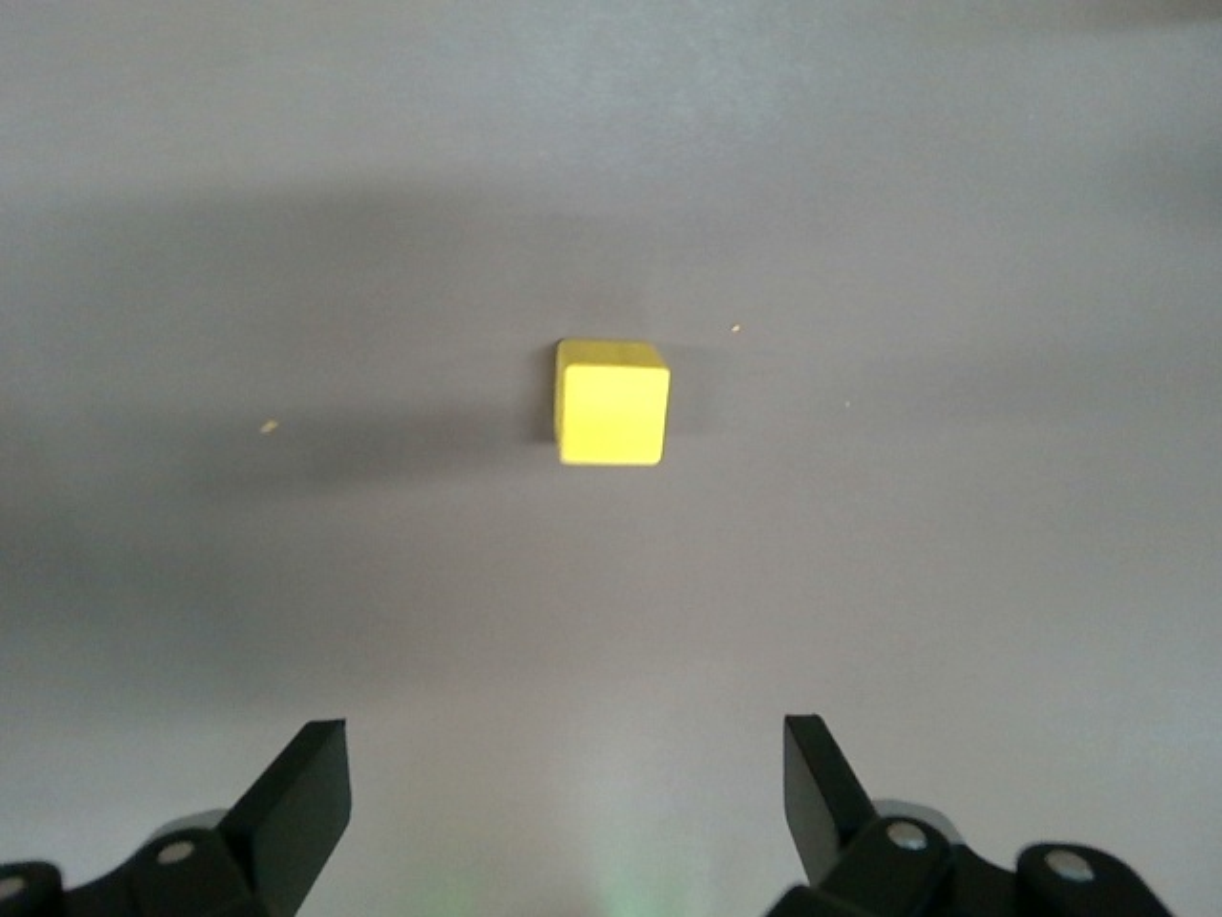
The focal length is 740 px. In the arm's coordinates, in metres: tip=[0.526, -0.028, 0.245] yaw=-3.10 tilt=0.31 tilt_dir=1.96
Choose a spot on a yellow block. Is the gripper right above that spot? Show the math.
Yellow block: pixel (613, 383)
Going straight down, the gripper lands at: (538, 389)
Gap right in the picture ≈ 0.036 m
Gap up in the picture ≈ 0.015 m
Picture right, in the arm's axes = (cos(yaw), sin(yaw)) = (cos(-3.10), sin(-3.10)) = (-0.999, -0.042)
Picture up, in the arm's axes = (-sin(yaw), cos(yaw)) = (0.042, -0.999)
Move = gap right × picture right + gap up × picture up = 0.036 × (-0.999, -0.042) + 0.015 × (0.042, -0.999) = (-0.035, -0.016) m
Goal = tip + move = (0.526, -0.028) + (-0.035, -0.016) = (0.491, -0.044) m
Length of the move = √((-0.035)² + (-0.016)²) = 0.038 m
Lined up (within 0.02 m)? 0.038 ≥ 0.02, so no
